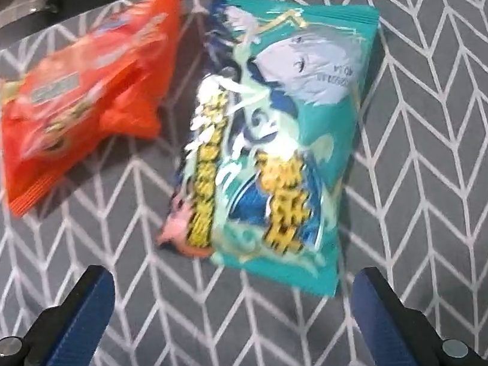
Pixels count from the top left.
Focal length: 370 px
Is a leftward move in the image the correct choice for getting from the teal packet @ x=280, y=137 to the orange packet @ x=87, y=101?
Yes
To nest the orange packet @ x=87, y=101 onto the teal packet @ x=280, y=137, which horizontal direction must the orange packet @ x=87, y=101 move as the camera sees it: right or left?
Right
